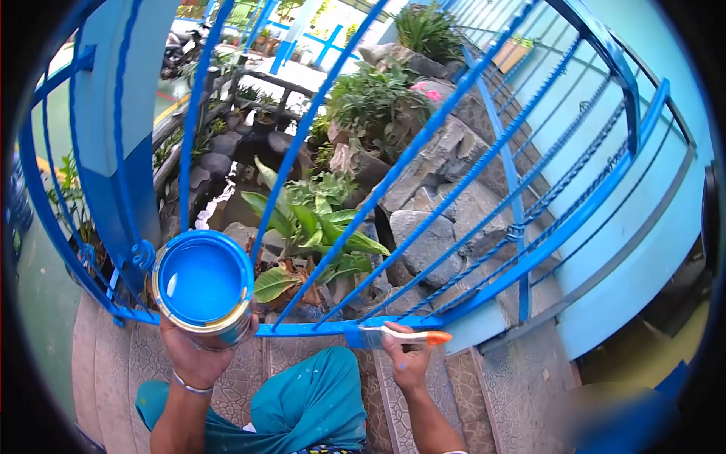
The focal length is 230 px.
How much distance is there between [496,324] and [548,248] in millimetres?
307

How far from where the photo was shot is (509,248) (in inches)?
33.93

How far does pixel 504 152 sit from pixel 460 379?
911 mm

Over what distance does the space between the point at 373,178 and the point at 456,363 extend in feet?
3.343

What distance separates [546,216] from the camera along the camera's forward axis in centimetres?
122.3

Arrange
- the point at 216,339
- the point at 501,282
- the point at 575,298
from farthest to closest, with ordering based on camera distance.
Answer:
the point at 501,282 > the point at 575,298 > the point at 216,339

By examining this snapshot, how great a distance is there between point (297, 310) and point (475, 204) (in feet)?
2.537

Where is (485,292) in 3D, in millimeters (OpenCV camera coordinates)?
(414, 249, 699)

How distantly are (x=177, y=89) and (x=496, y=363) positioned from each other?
6.208 m

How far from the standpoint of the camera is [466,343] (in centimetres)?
72.2

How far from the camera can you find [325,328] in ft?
2.068

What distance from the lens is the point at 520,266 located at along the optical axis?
644mm

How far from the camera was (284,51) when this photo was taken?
7.840m

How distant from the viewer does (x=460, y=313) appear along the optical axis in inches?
30.19

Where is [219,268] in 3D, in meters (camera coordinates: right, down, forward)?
(-0.144, 0.048, 0.193)

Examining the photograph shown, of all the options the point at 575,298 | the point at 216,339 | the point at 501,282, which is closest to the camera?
the point at 216,339

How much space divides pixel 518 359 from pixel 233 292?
118.2 centimetres

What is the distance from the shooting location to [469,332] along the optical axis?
729 millimetres

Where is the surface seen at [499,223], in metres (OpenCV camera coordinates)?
(0.480, 0.013, 0.734)

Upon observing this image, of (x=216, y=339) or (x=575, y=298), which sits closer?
(x=216, y=339)

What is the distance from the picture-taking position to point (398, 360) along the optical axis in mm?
312

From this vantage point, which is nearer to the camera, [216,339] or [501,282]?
[216,339]
